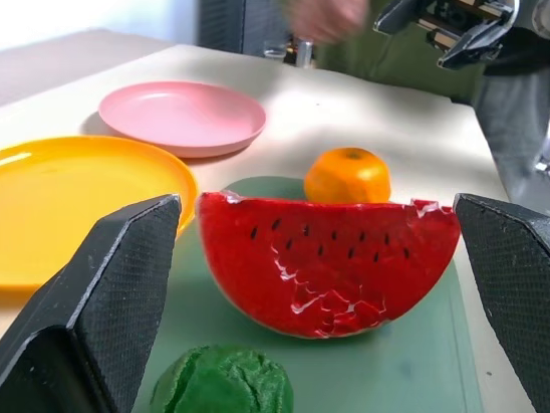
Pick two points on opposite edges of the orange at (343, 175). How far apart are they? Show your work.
True size ≈ 7.0 cm
Edges: (306, 175), (389, 175)
Size in the image = 389 − 306 = 83 px
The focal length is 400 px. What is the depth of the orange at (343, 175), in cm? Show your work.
Distance from the camera = focal length × true size / size in the image = 400 × 7.0 / 83 = 33.7 cm
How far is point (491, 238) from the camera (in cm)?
8.5
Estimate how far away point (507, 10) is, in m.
0.29
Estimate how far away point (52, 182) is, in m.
0.34
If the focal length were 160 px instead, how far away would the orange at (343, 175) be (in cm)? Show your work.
Distance from the camera = focal length × true size / size in the image = 160 × 7.0 / 83 = 13.5 cm
